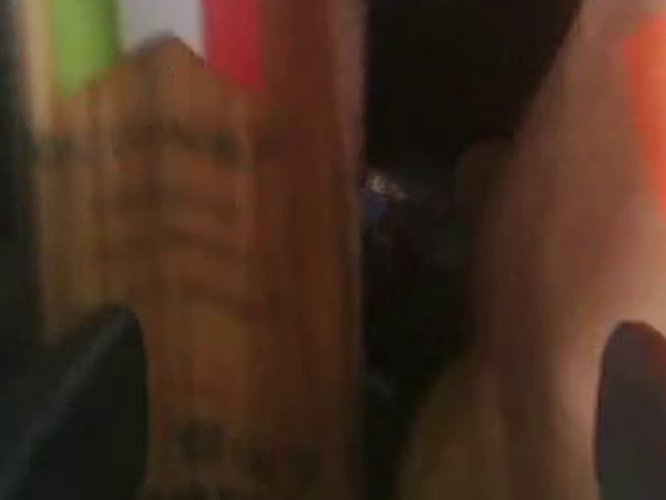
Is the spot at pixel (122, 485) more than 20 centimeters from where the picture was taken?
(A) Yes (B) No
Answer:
B
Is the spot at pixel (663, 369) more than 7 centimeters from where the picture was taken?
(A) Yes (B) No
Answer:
A
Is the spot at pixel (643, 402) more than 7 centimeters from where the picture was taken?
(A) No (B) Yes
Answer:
B
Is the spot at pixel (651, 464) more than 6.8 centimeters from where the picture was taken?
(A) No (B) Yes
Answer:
B
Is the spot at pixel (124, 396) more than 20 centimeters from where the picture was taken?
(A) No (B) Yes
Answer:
A
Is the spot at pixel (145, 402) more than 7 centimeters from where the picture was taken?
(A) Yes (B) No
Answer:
A
